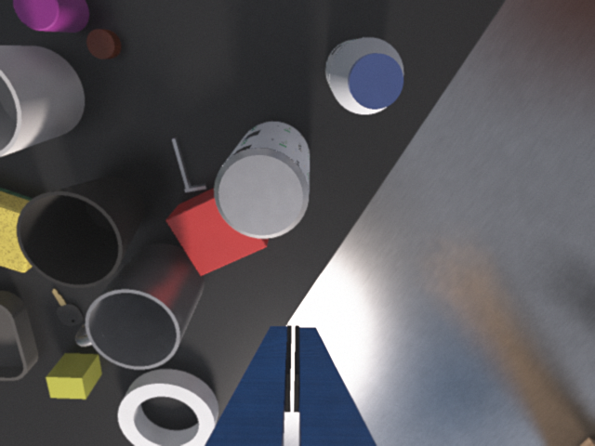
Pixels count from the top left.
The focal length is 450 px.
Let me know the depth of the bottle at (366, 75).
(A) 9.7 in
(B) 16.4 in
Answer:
A
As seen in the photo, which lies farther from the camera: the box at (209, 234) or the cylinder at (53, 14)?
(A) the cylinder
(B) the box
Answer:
B
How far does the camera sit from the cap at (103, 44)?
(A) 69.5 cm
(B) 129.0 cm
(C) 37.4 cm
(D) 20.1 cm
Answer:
C
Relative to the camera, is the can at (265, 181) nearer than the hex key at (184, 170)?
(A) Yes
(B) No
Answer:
A
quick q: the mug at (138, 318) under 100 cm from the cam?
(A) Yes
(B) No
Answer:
A
